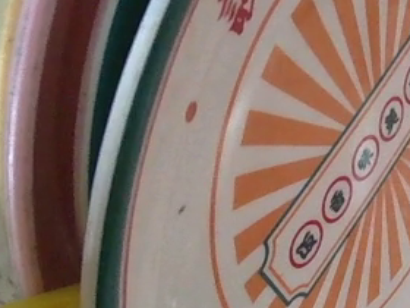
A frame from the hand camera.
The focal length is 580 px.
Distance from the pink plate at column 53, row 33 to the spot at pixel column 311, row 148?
The direct distance between the spot at pixel column 311, row 148 and the pink plate at column 53, row 33 works out to 7 centimeters.
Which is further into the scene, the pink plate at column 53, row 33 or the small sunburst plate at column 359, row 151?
Between the pink plate at column 53, row 33 and the small sunburst plate at column 359, row 151, the object deeper in the scene is the small sunburst plate.
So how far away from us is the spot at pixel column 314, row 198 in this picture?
Along the camera's viewing axis, the spot at pixel column 314, row 198 is 13 centimeters out.
